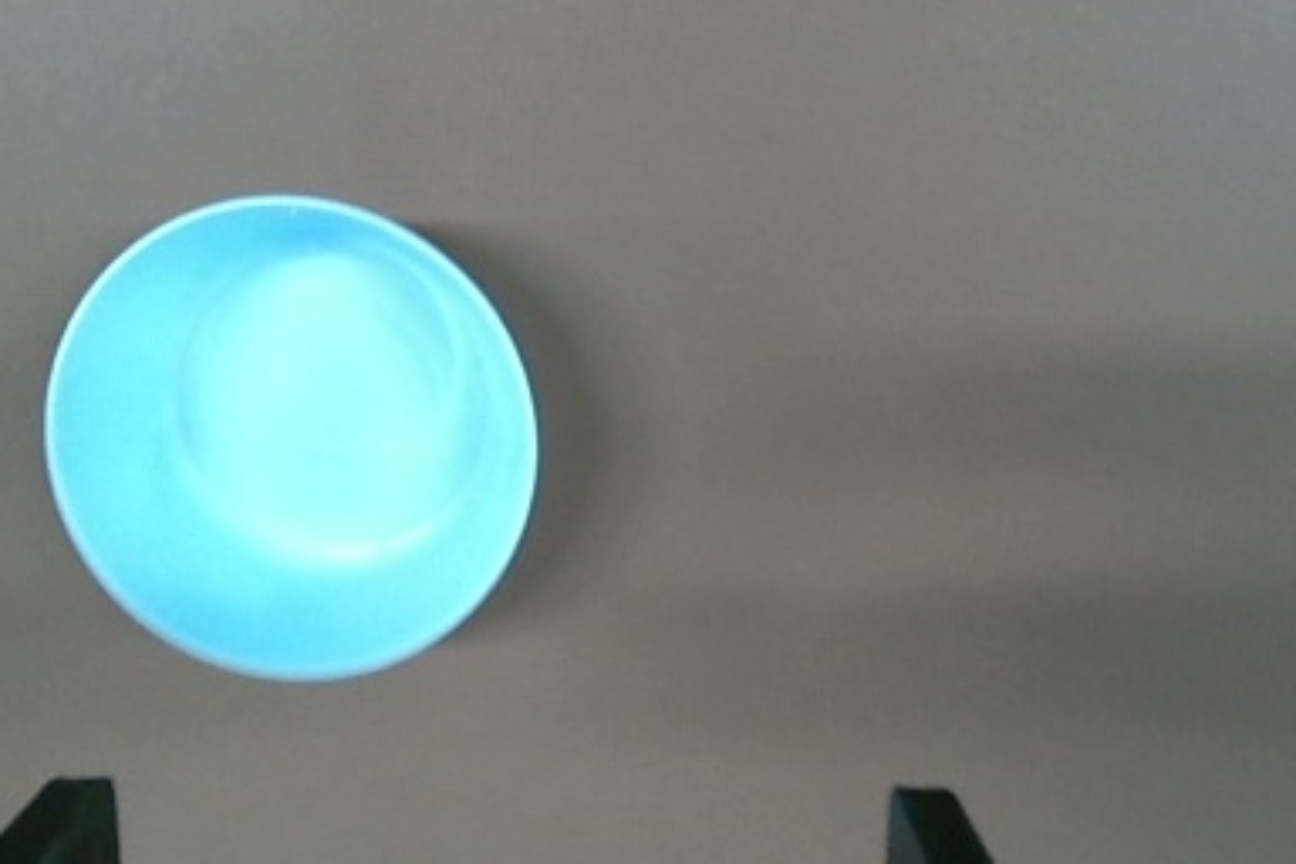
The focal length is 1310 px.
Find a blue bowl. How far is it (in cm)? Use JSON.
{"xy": [291, 433], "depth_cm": 35.8}
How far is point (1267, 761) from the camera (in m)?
0.366
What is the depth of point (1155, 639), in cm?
36.1
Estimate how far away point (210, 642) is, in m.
0.329
